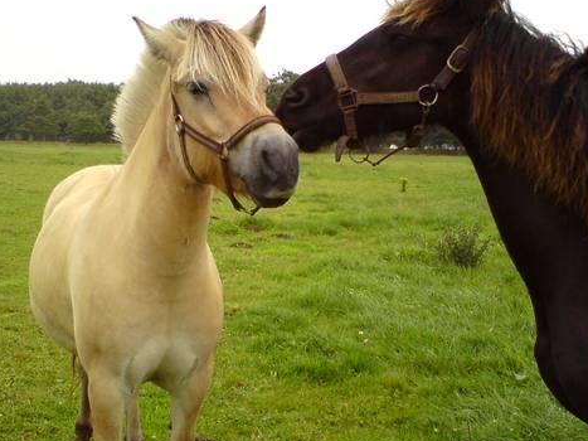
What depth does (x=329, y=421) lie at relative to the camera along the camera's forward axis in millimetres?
4775

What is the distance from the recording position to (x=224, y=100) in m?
2.37

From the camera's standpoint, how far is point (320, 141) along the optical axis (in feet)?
8.47

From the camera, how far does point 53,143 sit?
215ft

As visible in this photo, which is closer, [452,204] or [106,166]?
[106,166]

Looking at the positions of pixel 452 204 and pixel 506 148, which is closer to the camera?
pixel 506 148

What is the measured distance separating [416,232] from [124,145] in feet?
31.9

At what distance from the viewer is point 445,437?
4127 millimetres

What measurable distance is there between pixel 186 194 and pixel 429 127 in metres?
1.18

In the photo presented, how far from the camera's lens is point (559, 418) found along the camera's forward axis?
4000 millimetres

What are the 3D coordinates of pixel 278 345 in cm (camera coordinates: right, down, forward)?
(-18, 140, 630)

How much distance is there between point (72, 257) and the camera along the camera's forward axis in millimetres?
3312

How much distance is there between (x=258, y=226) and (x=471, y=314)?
7.61 meters

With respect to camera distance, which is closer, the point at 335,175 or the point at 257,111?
the point at 257,111

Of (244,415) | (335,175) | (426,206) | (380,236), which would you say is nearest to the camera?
(244,415)

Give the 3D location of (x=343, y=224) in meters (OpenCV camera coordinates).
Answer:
(1.23, 0.11, 14.35)

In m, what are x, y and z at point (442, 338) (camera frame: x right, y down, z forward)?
(1.56, 1.25, 6.11)

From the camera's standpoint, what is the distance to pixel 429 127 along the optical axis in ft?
8.49

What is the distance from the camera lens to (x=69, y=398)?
521cm

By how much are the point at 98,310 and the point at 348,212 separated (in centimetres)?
1385

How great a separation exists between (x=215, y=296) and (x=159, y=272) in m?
0.43

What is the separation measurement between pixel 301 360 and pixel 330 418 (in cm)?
102

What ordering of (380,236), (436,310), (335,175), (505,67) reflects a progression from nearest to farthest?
(505,67)
(436,310)
(380,236)
(335,175)
